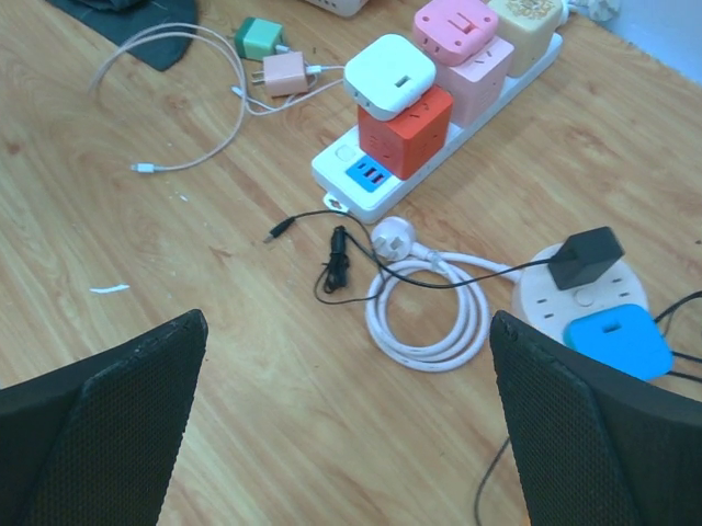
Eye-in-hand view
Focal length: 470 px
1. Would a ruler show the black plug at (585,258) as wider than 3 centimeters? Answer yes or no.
Yes.
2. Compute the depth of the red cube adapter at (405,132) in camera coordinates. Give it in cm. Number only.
37.3
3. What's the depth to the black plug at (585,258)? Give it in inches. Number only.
13.2
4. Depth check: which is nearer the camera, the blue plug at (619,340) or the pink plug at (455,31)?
blue plug
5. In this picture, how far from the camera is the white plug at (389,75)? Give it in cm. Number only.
37.2
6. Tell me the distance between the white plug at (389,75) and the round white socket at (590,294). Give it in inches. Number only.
9.3
